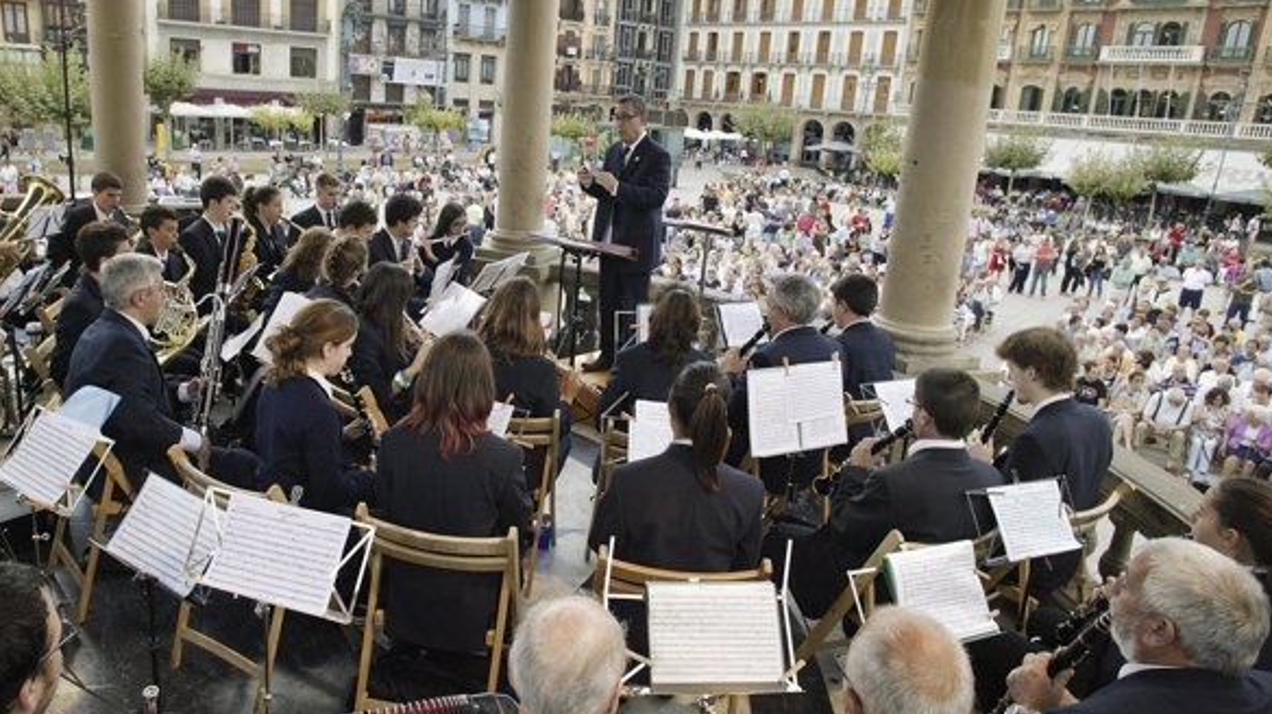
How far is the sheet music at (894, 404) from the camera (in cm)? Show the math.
Opposite edges: (893, 379), (893, 431)
Physical size ≈ 26.4 cm
Size in the image = 431 − 379 = 52 px
Focal length ≈ 860 px
Depth = focal length × physical size / size in the image = 860 × 26.4 / 52 = 436.6 cm
